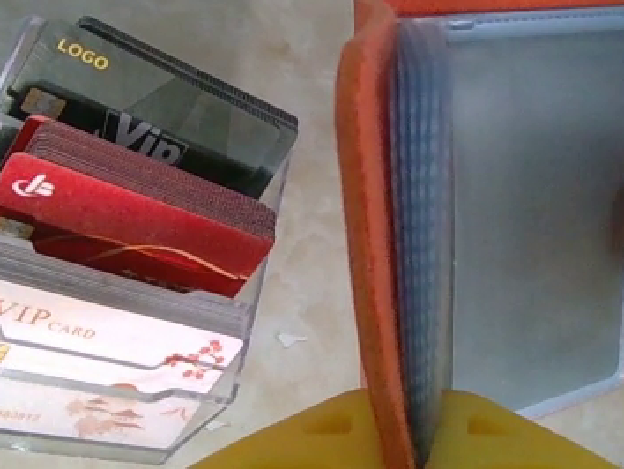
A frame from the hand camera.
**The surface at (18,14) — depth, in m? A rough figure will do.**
0.29 m

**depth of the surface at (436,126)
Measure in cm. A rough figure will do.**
7 cm

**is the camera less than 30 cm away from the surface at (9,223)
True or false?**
true

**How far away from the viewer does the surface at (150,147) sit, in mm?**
244 mm

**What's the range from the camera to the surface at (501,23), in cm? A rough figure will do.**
13 cm

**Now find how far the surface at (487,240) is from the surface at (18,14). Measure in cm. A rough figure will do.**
23 cm

